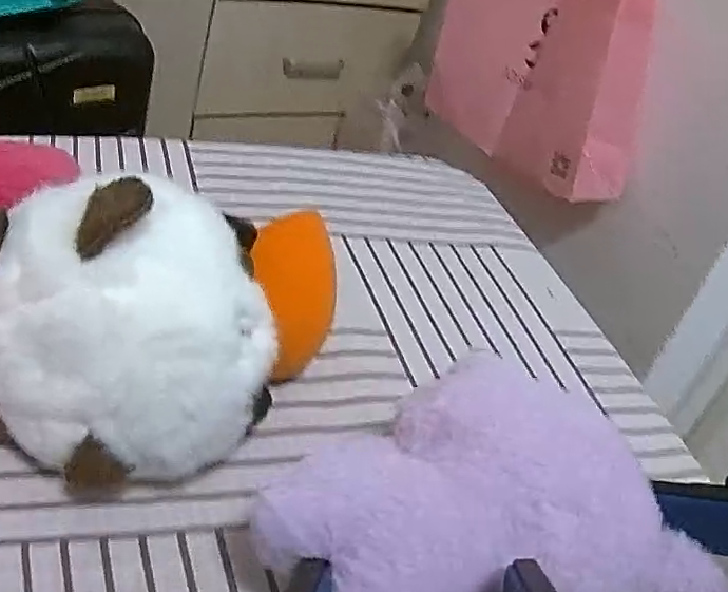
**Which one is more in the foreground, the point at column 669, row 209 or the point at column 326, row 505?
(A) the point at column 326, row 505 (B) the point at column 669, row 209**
(A) the point at column 326, row 505

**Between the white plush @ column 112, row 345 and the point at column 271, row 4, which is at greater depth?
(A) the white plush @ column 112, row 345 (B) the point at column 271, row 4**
(B) the point at column 271, row 4

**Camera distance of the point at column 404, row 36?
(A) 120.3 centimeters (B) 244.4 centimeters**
(A) 120.3 centimeters

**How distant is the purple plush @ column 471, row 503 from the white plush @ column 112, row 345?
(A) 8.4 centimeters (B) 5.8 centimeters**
(A) 8.4 centimeters

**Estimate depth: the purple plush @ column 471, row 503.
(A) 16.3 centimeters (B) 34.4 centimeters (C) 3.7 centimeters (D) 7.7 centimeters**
(A) 16.3 centimeters

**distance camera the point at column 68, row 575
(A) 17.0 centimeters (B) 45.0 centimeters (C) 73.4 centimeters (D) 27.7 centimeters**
(A) 17.0 centimeters

